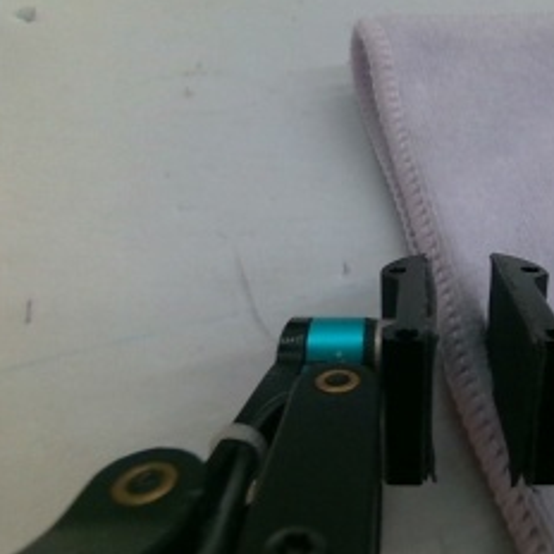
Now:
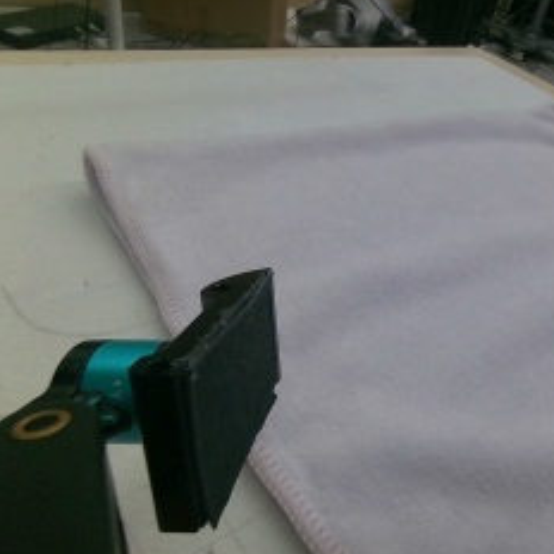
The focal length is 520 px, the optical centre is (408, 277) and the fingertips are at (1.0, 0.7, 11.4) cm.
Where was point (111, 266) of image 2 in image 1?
[378, 237]
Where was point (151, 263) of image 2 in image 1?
[432, 247]
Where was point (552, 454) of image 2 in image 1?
out of view
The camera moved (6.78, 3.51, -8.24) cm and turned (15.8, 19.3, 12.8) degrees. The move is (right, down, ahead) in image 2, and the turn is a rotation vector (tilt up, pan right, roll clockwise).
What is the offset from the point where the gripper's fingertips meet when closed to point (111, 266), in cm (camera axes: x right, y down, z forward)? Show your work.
Match in image 1: (378, 237)
Lens distortion: small
With the camera's turn undone = (378, 237) rotated by (-15.8, -19.3, -12.8) degrees = (197, 415)
Parallax in y = 415 - 266 = 149 px
Pixels from centre = 415 - 277 = 138 px
Depth = (focal length × move down - pixels from centre × move ahead) / parallax = (520 × 3.51 - 138 × (-8.24)) / 149 = (1825.2 - (-1137.12)) / 149 = 2962.32 / 149 = 19.9 cm
Right of the camera = (x - centre x) × depth / focal length = (111 - 408) × 19.9 / 520 = -11.4 cm
Down from the camera = (y - centre y) × depth / focal length = (266 - 277) × 19.9 / 520 = -0.4 cm
Offset = (right, down, depth) - fingertips = (-11.4, -0.4, 19.9) - (1.0, 0.7, 11.4) = (-12.4, -1.1, 8.5) cm
Is that point where the fingertips would close? no
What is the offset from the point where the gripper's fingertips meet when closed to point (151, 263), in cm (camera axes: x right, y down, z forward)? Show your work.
Match in image 1: (432, 247)
Lens distortion: small
With the camera's turn undone = (432, 247) rotated by (-15.8, -19.3, -12.8) degrees = (260, 410)
Parallax in y = 410 - 263 = 147 px
Pixels from centre = 410 - 277 = 133 px
Depth = (focal length × move down - pixels from centre × move ahead) / parallax = (520 × 3.51 - 133 × (-8.24)) / 147 = (1825.2 - (-1095.92)) / 147 = 2921.12 / 147 = 19.9 cm
Right of the camera = (x - centre x) × depth / focal length = (151 - 408) × 19.9 / 520 = -9.8 cm
Down from the camera = (y - centre y) × depth / focal length = (263 - 277) × 19.9 / 520 = -0.5 cm
Offset = (right, down, depth) - fingertips = (-9.8, -0.5, 19.9) - (1.0, 0.7, 11.4) = (-10.8, -1.2, 8.5) cm
Is that point where the fingertips would close? no
